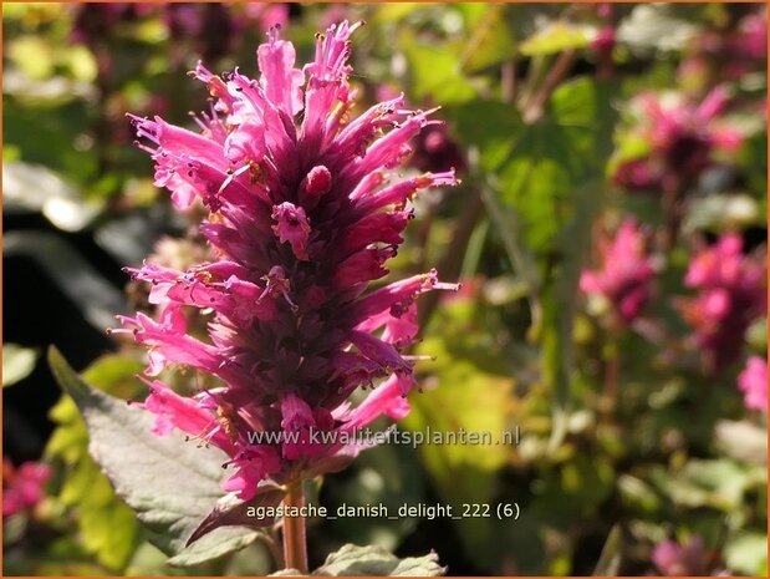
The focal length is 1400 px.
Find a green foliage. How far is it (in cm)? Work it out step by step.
Location: (156, 473)
Edge pixels: (51, 351), (225, 553)
Size in pixels = √((225 − 51)² + (553 − 351)²) = 267 px
Actual size ≈ 4.3 cm
Depth = focal length × actual size ÷ size in pixels = 1400 × 4.3 ÷ 267 = 22.5 cm
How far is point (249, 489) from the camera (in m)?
0.210
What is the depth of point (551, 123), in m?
0.321
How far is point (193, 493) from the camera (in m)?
0.224
